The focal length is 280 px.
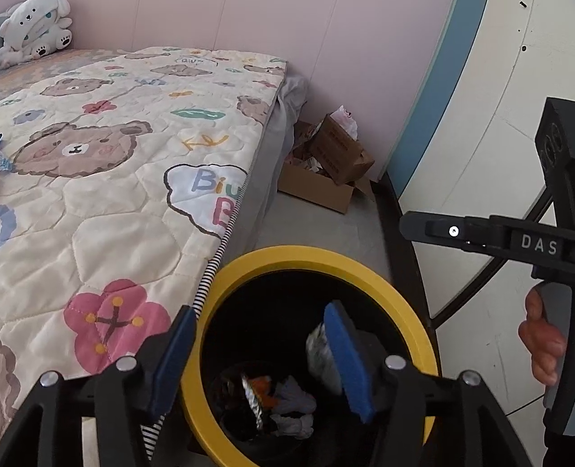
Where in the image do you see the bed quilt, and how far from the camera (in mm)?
(89, 223), 222 mm

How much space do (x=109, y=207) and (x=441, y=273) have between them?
0.953 meters

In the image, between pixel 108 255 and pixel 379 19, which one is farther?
pixel 379 19

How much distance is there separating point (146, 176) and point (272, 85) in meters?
0.743

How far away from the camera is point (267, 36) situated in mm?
1276

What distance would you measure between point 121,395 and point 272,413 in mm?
407

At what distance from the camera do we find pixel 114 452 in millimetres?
38

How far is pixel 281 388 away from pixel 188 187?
1.128 ft

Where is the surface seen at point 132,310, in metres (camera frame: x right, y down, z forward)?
(-0.119, 0.060, 0.185)

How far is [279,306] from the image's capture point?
354mm

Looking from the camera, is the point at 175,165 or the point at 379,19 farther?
the point at 379,19

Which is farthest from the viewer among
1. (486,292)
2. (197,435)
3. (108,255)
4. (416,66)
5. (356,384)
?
(416,66)

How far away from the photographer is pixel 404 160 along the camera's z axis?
142.2 cm

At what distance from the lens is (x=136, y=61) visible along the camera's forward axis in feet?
2.979

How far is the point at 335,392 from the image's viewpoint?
382mm

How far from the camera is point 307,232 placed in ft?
4.135

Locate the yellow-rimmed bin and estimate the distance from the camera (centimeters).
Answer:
(404,308), 31.3 centimeters

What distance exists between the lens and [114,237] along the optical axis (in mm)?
223

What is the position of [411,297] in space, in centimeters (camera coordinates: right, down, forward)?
(49.1, 24.6, 98.6)
